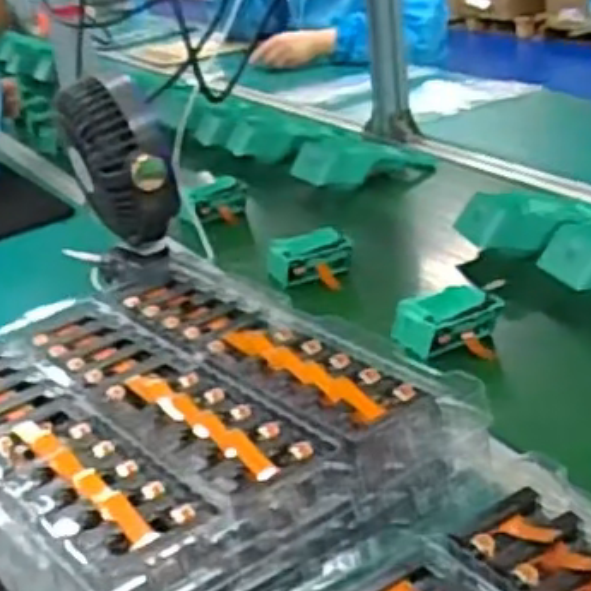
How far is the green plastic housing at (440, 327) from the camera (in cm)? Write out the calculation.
Edge pixels: (391, 328), (499, 317)
Physical size ≈ 9.6 cm
Apparent size = √((499 - 391)² + (328 - 317)²) = 109 px
Focal length ≈ 980 px
Distance from the camera = focal length · physical size / apparent size = 980 · 9.6 / 109 = 86.3 cm
